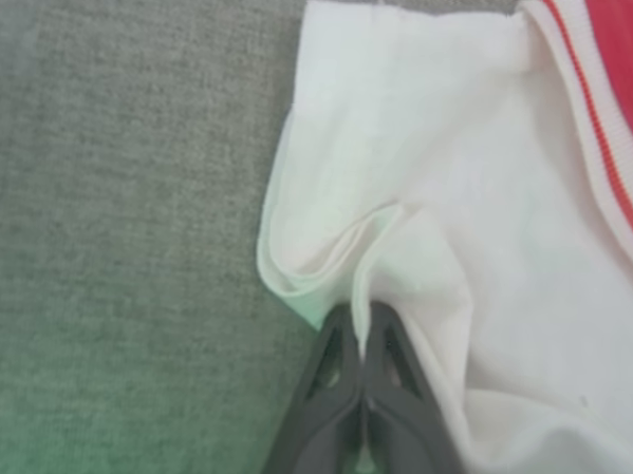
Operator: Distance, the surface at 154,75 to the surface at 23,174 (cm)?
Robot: 2.9
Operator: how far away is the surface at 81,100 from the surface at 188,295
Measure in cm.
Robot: 4.0
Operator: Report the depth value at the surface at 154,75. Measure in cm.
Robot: 10.1
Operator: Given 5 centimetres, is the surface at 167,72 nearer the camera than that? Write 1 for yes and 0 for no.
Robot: 0
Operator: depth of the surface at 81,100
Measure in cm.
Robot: 9.7
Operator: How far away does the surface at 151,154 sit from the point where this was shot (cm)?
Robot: 9.8
